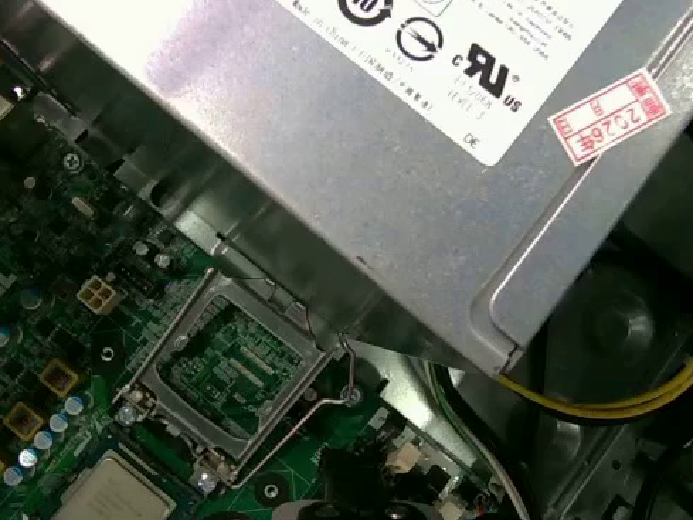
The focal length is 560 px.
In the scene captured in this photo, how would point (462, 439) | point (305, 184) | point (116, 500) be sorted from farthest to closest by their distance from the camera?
point (462, 439)
point (116, 500)
point (305, 184)

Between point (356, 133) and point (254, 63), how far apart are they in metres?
0.015

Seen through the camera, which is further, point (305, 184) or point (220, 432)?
point (220, 432)

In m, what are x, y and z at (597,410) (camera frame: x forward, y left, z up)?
(0.163, -0.071, -0.043)

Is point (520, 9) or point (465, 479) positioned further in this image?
point (465, 479)

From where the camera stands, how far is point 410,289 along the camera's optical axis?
6.6 cm

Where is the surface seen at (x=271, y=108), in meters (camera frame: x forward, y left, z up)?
(0.066, 0.009, 0.018)

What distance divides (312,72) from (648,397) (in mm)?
136

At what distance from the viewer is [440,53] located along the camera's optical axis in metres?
0.069

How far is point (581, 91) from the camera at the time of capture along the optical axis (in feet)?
0.233

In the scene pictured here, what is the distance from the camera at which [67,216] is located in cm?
19.9

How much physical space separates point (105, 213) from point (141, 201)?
0.044 ft

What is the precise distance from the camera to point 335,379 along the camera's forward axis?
20.4 centimetres

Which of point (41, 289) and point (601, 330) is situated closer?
point (41, 289)

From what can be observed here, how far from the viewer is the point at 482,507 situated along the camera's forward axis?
0.202m

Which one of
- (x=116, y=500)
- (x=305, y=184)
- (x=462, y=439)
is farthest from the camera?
(x=462, y=439)

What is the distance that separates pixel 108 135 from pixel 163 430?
0.106 m

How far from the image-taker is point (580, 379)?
8.91 inches

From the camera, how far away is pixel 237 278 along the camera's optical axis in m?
0.204

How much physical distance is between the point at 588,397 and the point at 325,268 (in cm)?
18.1

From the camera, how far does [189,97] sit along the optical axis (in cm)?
6.5

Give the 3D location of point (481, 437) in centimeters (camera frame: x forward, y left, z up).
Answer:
(20.5, -4.8, -6.4)

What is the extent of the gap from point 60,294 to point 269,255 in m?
0.101
